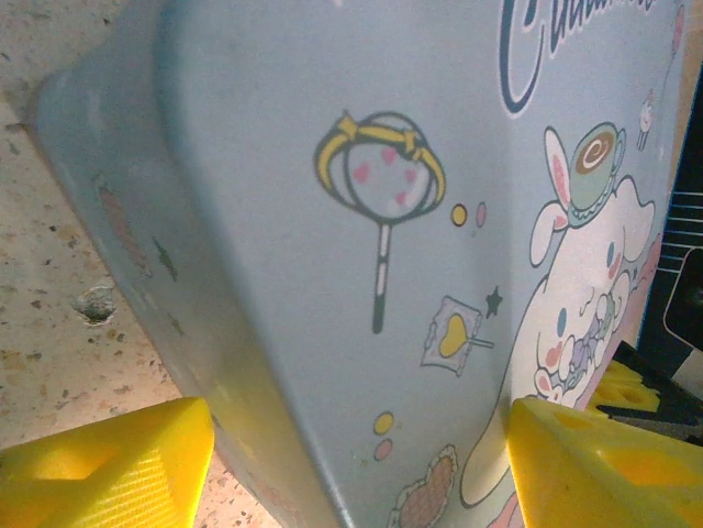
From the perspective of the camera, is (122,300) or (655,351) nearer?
(122,300)

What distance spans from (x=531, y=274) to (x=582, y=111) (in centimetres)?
3.5

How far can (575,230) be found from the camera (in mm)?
94

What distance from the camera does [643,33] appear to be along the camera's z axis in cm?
10.3

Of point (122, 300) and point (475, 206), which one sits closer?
point (475, 206)

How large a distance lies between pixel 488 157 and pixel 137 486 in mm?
73

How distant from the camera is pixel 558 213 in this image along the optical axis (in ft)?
0.284

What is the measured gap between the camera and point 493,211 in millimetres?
68

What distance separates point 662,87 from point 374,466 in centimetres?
13.4

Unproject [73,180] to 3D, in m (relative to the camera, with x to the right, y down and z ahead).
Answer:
(-0.052, -0.015, 0.079)

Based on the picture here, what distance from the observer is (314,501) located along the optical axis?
0.202 ft

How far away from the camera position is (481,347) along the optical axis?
0.242ft

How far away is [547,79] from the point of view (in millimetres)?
73

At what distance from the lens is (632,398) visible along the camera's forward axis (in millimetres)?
170

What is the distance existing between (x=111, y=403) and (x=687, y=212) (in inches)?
28.71

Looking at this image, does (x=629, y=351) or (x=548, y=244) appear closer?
(x=548, y=244)

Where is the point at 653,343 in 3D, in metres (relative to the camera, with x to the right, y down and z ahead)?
(0.432, 0.115, 0.605)

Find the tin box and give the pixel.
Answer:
[331, 143]
